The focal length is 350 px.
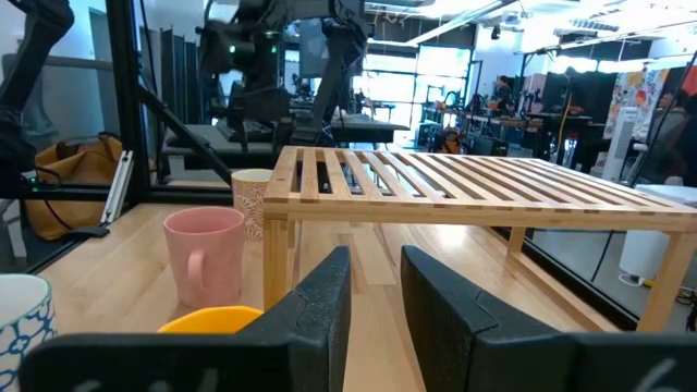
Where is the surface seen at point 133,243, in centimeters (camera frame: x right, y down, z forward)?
(-33.9, 6.9, 55.3)

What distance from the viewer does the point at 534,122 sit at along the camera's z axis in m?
4.608

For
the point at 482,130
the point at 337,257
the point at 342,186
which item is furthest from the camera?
the point at 482,130

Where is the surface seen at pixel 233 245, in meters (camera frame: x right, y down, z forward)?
(-0.132, 0.053, 0.406)

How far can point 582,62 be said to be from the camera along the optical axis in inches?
195.40

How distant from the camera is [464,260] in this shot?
0.586 metres

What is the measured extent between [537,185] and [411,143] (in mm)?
5045

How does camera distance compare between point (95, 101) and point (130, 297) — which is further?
point (95, 101)

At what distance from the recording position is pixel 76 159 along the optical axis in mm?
1155

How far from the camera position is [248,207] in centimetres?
55.8

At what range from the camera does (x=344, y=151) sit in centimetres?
47.4

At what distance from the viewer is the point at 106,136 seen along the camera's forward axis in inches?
44.87

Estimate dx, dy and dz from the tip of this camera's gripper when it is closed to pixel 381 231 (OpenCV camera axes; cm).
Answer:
(5.4, 4.3, 57.3)

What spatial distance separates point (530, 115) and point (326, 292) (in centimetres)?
531.0

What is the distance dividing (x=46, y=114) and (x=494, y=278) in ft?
4.641

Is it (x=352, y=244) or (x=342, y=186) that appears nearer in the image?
(x=342, y=186)

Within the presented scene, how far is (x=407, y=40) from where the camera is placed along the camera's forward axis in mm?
5263

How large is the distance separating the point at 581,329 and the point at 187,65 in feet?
18.917

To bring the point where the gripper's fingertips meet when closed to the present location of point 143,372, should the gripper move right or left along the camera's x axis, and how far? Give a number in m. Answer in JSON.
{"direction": "left", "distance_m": 0.031}

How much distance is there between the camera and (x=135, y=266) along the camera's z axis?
1.607ft

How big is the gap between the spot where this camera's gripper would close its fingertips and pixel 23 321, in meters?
0.254

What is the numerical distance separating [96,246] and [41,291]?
32.1 cm

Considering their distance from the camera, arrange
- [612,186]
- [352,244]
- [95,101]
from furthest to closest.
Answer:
[95,101], [352,244], [612,186]

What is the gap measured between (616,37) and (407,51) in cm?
286.1

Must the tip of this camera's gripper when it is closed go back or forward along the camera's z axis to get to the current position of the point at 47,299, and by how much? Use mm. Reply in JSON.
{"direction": "forward", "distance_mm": 138}

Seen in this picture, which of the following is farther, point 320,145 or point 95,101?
point 95,101

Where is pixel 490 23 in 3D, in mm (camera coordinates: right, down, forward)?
(2119, -2617, 5199)
